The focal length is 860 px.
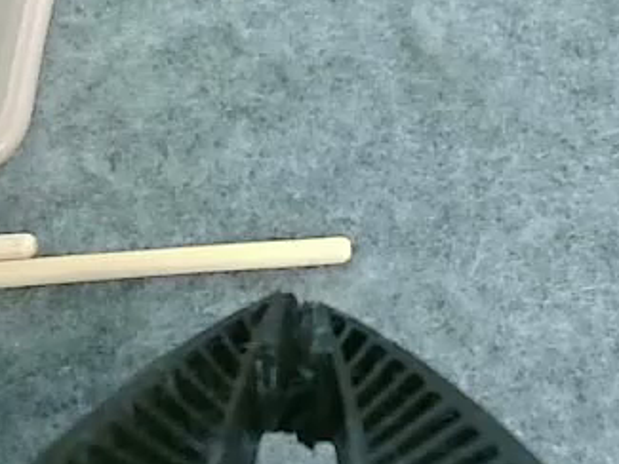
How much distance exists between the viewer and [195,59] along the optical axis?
0.203 metres

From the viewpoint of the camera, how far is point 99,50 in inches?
8.05

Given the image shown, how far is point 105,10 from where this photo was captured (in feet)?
0.686

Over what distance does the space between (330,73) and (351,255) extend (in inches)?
1.85

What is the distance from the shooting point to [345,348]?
0.120 meters

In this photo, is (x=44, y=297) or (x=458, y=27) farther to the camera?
(x=458, y=27)

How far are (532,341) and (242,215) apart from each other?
6.6 cm

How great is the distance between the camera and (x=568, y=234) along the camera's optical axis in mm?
186

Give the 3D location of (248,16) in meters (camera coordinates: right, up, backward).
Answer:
(-0.015, 0.053, -0.209)

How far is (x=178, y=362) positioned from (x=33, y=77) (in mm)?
108

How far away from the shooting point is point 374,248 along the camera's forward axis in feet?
0.606

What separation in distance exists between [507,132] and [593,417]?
0.216 ft

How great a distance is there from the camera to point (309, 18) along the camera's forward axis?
20.9cm

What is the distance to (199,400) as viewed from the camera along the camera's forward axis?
0.108 meters

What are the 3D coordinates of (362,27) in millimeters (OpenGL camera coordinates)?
(13, 50, -208)

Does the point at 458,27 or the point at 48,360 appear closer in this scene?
the point at 48,360

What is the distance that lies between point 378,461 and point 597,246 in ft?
0.349

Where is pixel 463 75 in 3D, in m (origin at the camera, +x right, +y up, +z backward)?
(0.037, 0.038, -0.203)

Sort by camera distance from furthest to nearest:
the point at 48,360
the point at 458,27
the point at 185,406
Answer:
1. the point at 458,27
2. the point at 48,360
3. the point at 185,406

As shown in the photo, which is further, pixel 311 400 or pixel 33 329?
pixel 33 329

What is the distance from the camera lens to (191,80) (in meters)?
0.201

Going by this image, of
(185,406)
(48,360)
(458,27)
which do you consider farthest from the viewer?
(458,27)
